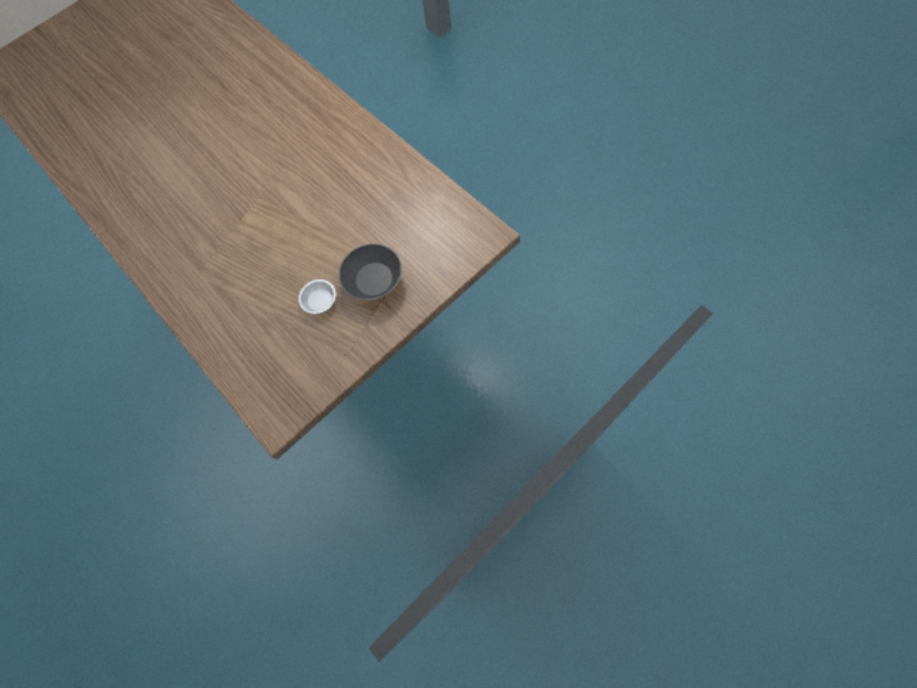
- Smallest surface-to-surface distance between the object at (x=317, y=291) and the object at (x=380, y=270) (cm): 2
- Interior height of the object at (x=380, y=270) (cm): 3
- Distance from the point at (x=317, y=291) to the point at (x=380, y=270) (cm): 13
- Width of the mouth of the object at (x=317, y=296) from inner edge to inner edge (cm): 6
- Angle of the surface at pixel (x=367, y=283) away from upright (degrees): 90
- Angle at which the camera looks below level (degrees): 69
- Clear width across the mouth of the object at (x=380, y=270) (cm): 11
